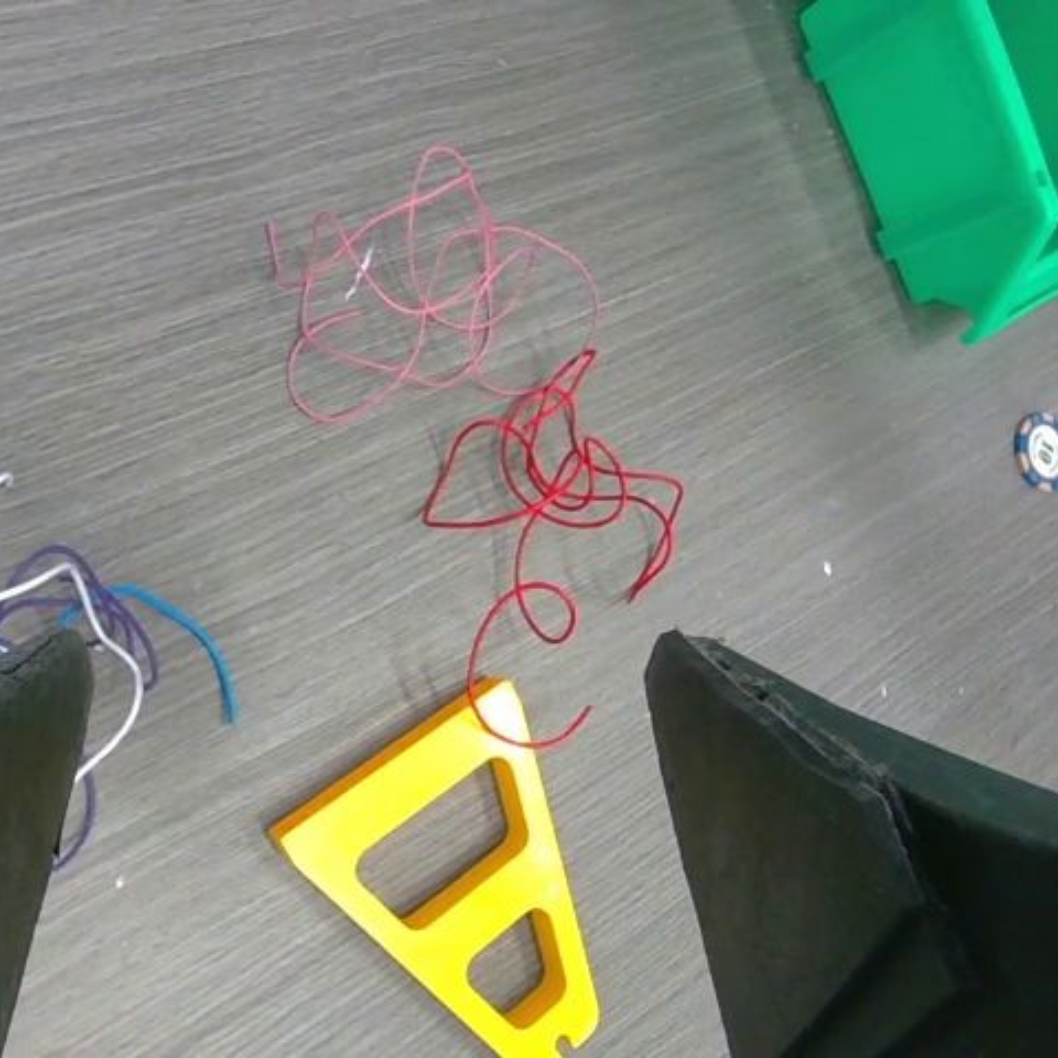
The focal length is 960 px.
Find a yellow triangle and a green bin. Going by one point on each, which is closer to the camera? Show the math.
Yellow triangle: pixel (514, 887), depth: about 32.8 cm
Green bin: pixel (1021, 155), depth: about 37.7 cm
Comparison: 32.8 < 37.7
Closer to the camera: yellow triangle
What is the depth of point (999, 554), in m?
0.46
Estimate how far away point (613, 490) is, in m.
0.38
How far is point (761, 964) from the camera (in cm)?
10.6
